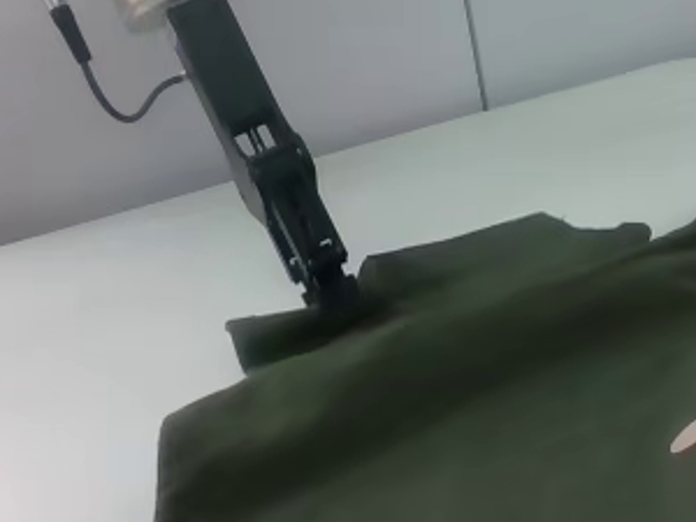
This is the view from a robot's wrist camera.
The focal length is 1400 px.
Say the depth of pixel (667, 309). (in cm) Return JSON. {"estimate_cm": 55.0}
Tell me if pixel (22, 31) is nearer to the camera than 200 centimetres. Return JSON. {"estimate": true}
Distance of pixel (75, 151) from camera < 39 centimetres? Return JSON. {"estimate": false}
How far away does pixel (437, 390) sit from the point where this was shot, in cm? Return JSON. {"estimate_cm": 51.7}
How far is it from pixel (356, 302) over to pixel (495, 349), in cm? Return JSON. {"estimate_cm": 11.4}
How far is pixel (667, 309) to pixel (437, 390), in cm? Return JSON. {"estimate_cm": 10.3}
How far away does pixel (356, 302) sit from the point where this was shot, in cm? Return JSON. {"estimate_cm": 63.3}
